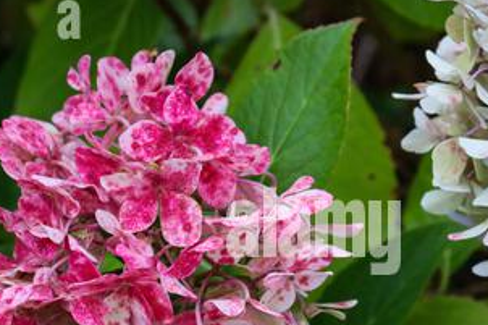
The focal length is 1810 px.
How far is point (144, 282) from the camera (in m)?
0.630
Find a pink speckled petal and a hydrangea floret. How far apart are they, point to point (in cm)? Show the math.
Pink speckled petal: at (180, 219), depth: about 63.7 cm
Hydrangea floret: at (149, 264), depth: about 63.0 cm
Difference across the image: about 1.9 cm
Depth difference = 63.7 - 63.0 = 0.7 cm
Total distance = sqrt(difference across the image^2 + depth difference^2) = sqrt(1.9^2 + 0.7^2) = 2.0 cm
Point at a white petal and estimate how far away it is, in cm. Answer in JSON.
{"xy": [485, 147], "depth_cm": 65.1}
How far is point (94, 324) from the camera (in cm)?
62.8
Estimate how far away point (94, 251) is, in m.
0.648
